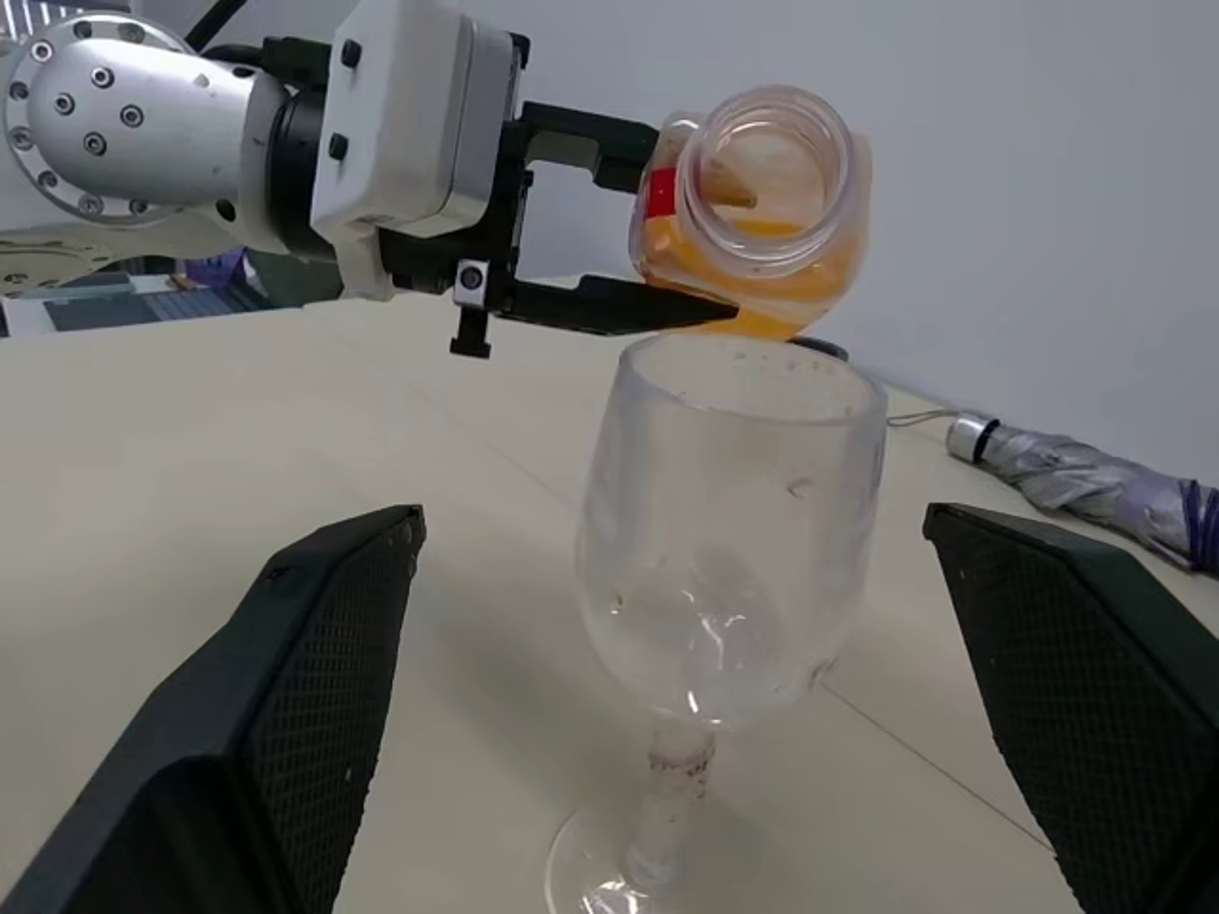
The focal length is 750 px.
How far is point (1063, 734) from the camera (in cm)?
7.3
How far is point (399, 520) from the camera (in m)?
0.096
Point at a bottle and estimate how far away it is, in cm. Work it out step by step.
Pixel: (755, 195)
Edges: (638, 196), (867, 222)
Size in pixels = sqrt((867 - 638)**2 + (222 - 196)**2) = 230 px
Actual size ~ 6.1 cm
Depth = focal length * actual size / size in pixels = 750 * 6.1 / 230 = 19.9 cm
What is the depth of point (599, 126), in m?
0.211
